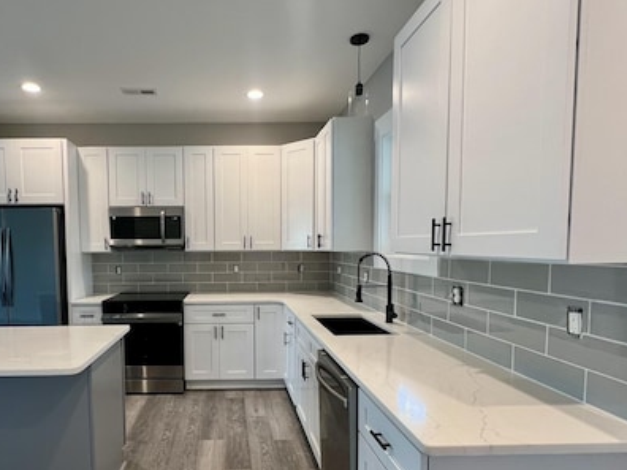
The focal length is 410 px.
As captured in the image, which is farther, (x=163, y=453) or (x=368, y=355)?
(x=163, y=453)

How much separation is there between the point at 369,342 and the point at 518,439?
1.05 meters

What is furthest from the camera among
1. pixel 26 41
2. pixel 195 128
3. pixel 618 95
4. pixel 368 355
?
pixel 195 128

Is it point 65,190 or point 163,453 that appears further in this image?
point 65,190

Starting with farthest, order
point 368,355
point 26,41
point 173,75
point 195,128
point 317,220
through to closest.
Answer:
1. point 195,128
2. point 317,220
3. point 173,75
4. point 26,41
5. point 368,355

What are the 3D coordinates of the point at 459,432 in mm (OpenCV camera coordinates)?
(371, 525, 1126)

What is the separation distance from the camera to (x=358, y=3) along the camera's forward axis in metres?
2.43

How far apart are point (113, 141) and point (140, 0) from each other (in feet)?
7.67

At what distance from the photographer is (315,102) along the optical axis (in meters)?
3.94

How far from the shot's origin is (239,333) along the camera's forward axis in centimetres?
371

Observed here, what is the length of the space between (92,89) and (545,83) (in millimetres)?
3244

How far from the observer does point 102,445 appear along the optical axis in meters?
1.90

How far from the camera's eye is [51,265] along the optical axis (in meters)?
3.31

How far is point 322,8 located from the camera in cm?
243

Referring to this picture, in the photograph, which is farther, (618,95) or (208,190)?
(208,190)

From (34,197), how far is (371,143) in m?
3.02

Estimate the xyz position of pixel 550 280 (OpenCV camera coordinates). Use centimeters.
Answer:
(78, 17, 158)

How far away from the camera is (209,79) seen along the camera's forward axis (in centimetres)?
323

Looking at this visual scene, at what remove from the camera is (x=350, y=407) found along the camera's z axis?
164cm

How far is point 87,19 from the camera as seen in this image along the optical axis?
2268 millimetres

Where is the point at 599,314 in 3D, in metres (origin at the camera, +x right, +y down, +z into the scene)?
(0.82, 0.25, 1.39)

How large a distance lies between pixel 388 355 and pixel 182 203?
9.15ft

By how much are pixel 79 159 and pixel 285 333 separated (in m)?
2.62
